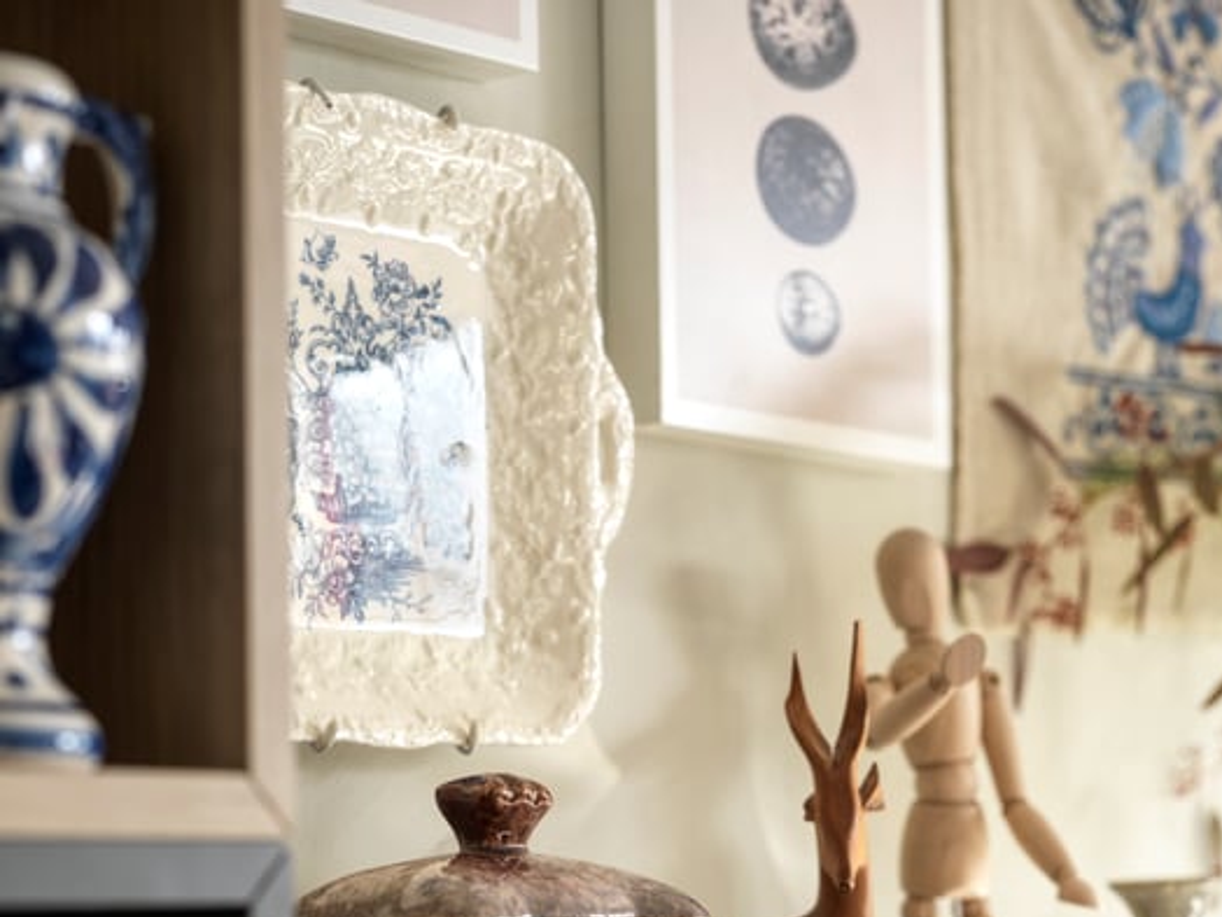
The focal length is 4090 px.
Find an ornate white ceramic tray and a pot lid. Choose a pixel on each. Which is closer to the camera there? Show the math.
Ornate white ceramic tray: pixel (444, 430), depth ≈ 161.2 cm
Pot lid: pixel (493, 871), depth ≈ 145.9 cm
Compare the depths: 145.9 < 161.2
Closer to the camera: pot lid
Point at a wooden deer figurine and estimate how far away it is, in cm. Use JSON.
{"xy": [843, 899], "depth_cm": 158.3}
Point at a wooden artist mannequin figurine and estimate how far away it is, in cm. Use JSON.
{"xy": [950, 808], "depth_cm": 177.9}
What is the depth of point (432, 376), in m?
1.608
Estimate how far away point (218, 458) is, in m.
1.196
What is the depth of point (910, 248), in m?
1.831
